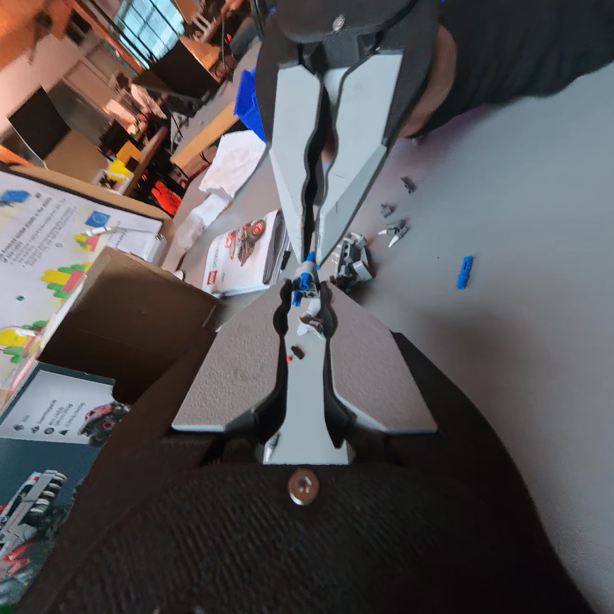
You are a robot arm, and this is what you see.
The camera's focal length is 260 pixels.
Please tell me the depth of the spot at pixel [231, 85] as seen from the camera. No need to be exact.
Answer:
The camera is 67 cm from the spot at pixel [231, 85].
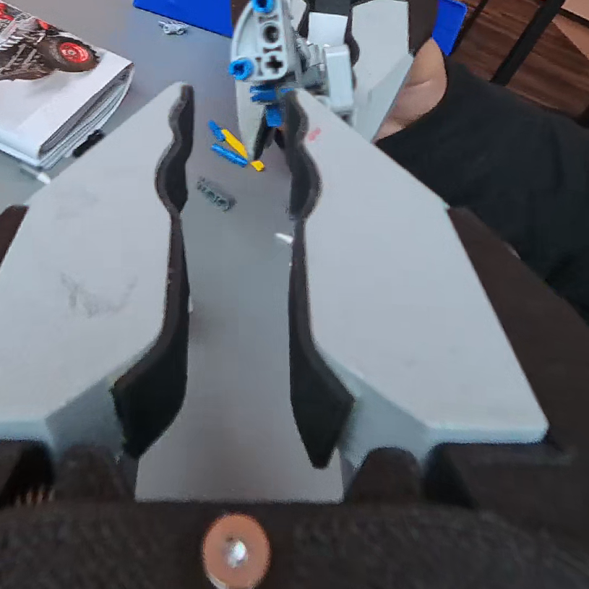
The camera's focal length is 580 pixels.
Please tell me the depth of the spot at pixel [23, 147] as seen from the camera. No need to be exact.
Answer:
The camera is 26 cm from the spot at pixel [23, 147].
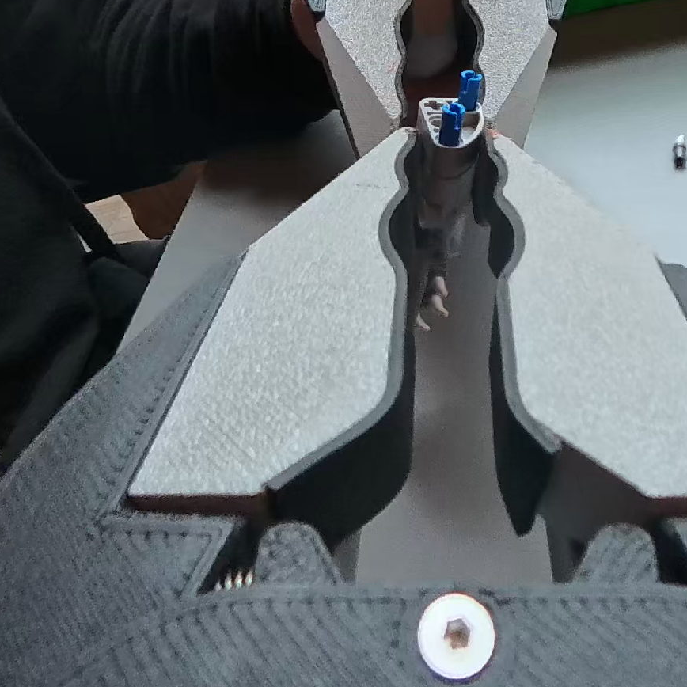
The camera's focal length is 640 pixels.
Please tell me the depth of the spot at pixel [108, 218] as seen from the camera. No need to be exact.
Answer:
The camera is 143 cm from the spot at pixel [108, 218].
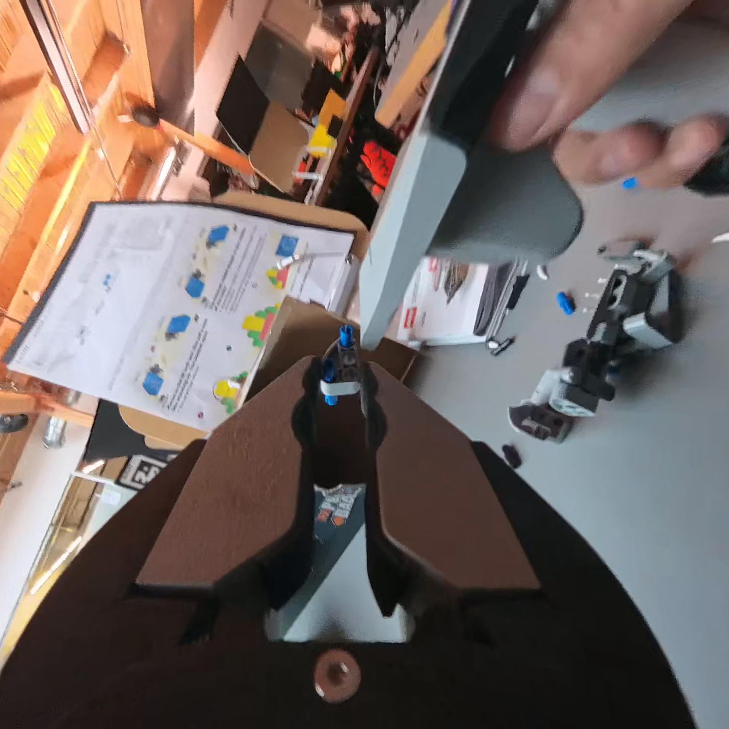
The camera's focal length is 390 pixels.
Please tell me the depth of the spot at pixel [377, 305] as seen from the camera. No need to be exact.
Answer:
The camera is 13 cm from the spot at pixel [377, 305].
